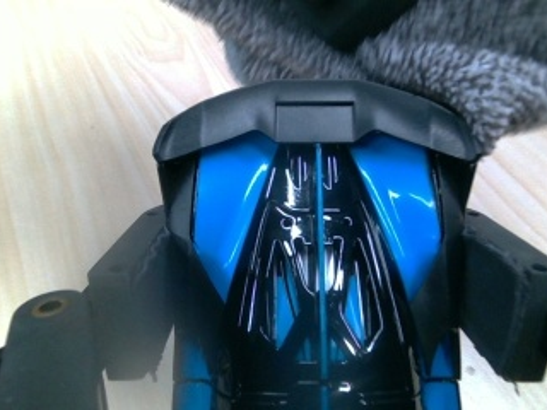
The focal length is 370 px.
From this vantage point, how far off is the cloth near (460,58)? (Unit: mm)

86

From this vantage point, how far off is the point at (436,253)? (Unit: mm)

73

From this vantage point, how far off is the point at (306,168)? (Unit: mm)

80

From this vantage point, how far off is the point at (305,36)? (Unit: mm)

100

